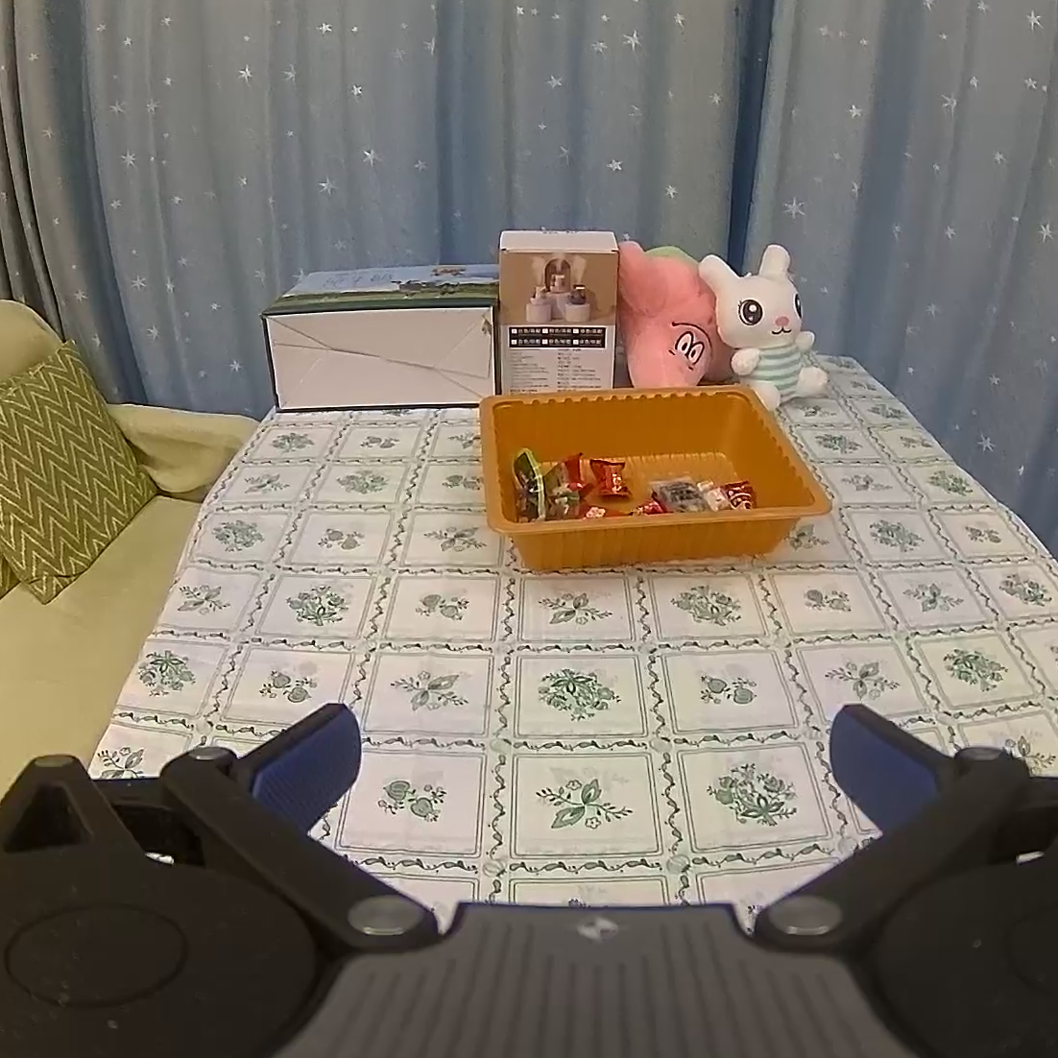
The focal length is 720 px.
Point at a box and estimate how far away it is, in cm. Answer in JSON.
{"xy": [372, 335], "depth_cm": 75.9}
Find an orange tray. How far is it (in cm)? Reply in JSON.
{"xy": [719, 434], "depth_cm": 72.0}
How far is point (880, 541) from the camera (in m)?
0.625
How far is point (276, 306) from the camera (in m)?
0.746
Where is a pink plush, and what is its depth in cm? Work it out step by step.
Pixel: (665, 308)
Endpoints: (617, 324), (714, 301)
Size in pixels = sqrt((714 - 617)^2 + (324 - 301)^2) = 100 px
Physical size: about 11.9 cm
Depth = focal length * physical size / size in pixels = 720 * 11.9 / 100 = 85.7 cm
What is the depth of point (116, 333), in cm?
124.5
